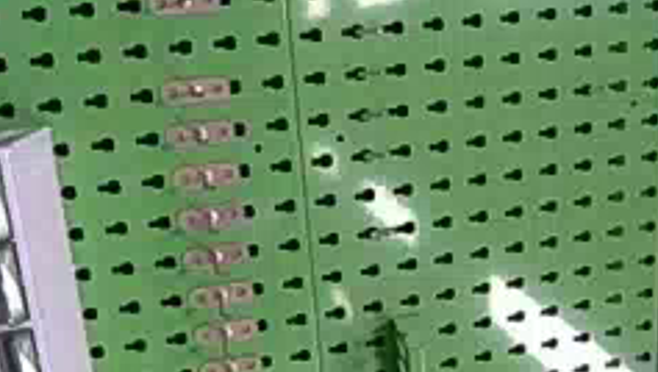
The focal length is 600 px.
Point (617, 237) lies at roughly 83.1 cm from the camera.
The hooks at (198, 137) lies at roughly 68.0 cm from the camera.
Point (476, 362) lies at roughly 82.8 cm from the camera.
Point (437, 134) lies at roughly 74.1 cm from the camera.
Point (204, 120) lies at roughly 67.7 cm from the camera.
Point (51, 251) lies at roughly 60.0 cm from the camera.
